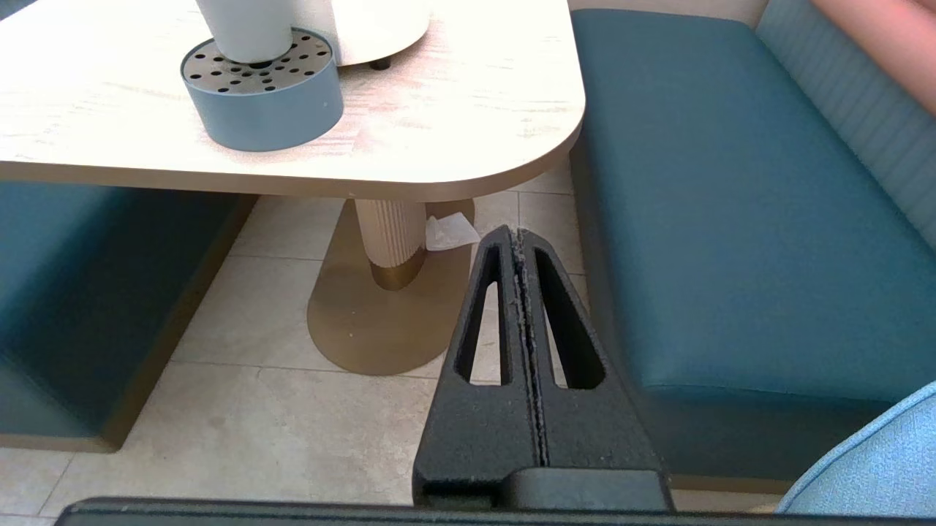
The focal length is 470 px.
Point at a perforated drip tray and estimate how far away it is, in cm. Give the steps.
Position in the image: (213, 74)
Endpoints: (183, 73), (331, 54)
Size in the image = √((331 - 183)² + (73 - 54)²) = 149 px
Real size ≈ 11.5 cm
Distance from the camera = focal length · real size / size in the image = 470 · 11.5 / 149 = 36.3 cm
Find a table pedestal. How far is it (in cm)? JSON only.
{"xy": [382, 326], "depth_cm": 114.3}
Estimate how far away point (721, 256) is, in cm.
70.6
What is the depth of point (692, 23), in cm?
127.2
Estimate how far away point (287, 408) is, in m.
0.999
